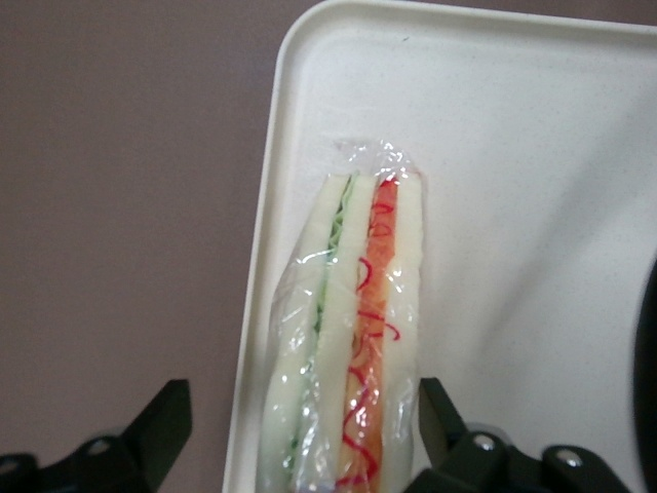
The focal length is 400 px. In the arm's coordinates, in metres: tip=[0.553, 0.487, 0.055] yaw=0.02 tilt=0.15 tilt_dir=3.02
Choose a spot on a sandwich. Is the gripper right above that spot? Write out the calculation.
Sandwich: at (344, 339)
Spot straight below the gripper: (308, 382)
Gap right in the picture ≈ 0.016 m
Gap up in the picture ≈ 0.020 m
Picture right, in the arm's axes = (cos(yaw), sin(yaw)) = (cos(0.02), sin(0.02)) = (1.000, 0.020)
Picture up, in the arm's axes = (-sin(yaw), cos(yaw)) = (-0.020, 1.000)
Move = gap right * picture right + gap up * picture up = 0.016 * (1.000, 0.020) + 0.020 * (-0.020, 1.000) = (0.016, 0.020) m
Target = tip + move = (0.553, 0.487) + (0.016, 0.020) = (0.569, 0.507) m
Distance to move = sqrt(0.016^2 + 0.020^2) = 0.026 m
Lined up (within 0.02 m)? 0.026 >= 0.02, so no
